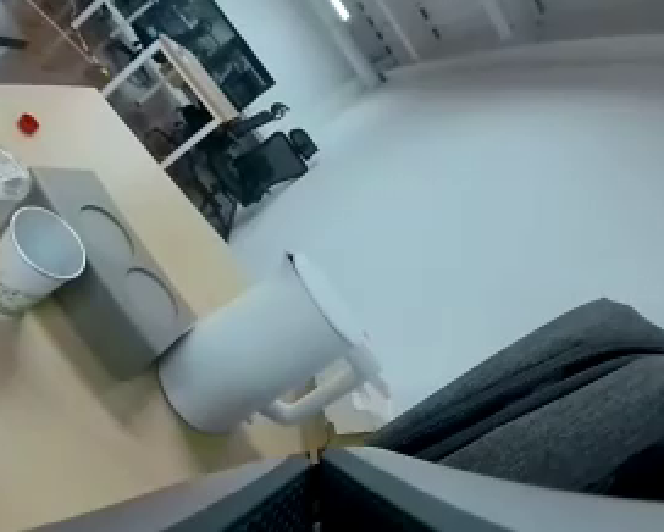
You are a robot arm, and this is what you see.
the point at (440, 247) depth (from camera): 4.3 ft
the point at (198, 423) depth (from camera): 1.3 ft
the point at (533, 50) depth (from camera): 6.3 ft
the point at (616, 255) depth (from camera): 2.7 ft
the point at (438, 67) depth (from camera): 10.3 ft
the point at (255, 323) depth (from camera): 1.3 ft
